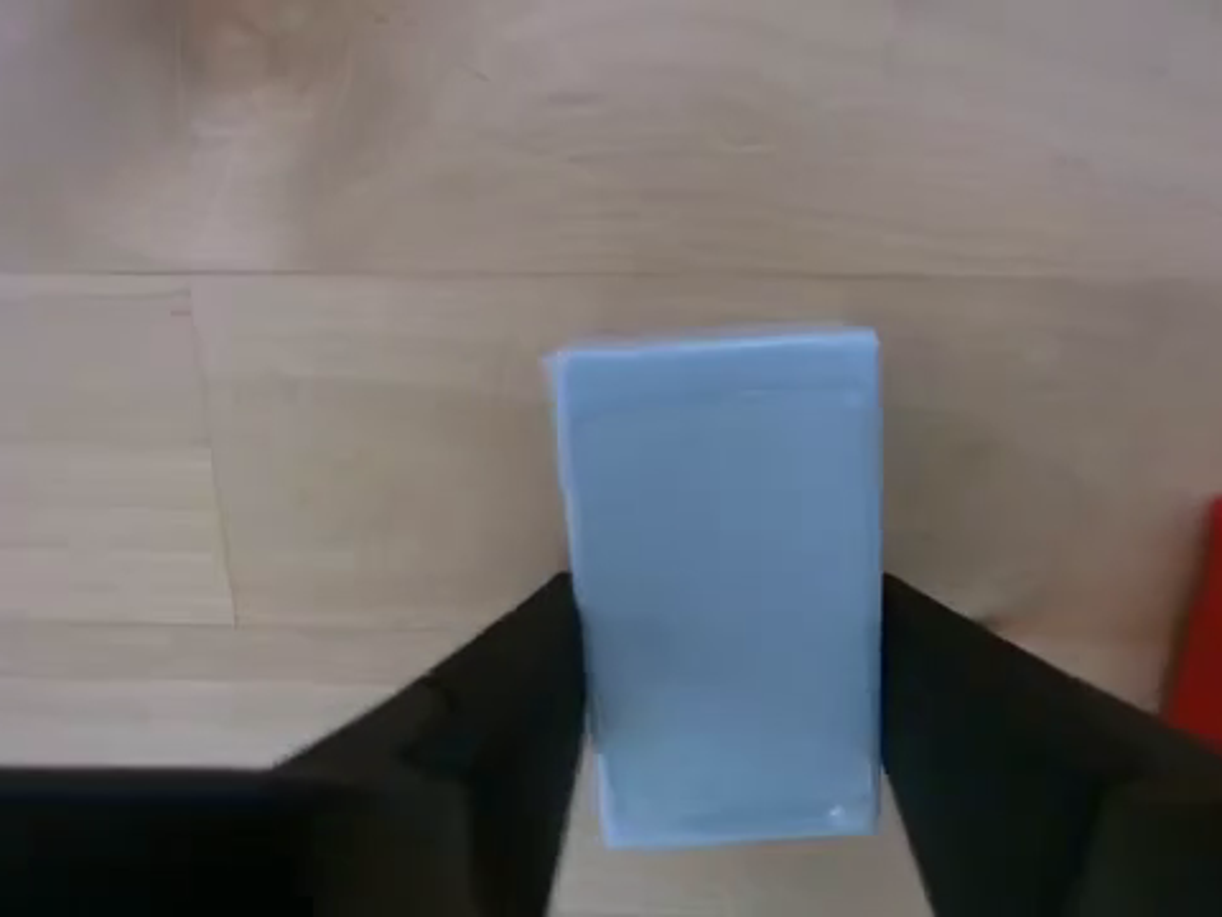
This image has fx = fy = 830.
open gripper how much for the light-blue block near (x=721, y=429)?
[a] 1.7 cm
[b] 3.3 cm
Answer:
b
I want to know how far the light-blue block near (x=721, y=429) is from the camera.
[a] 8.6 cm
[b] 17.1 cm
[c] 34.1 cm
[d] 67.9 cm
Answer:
a
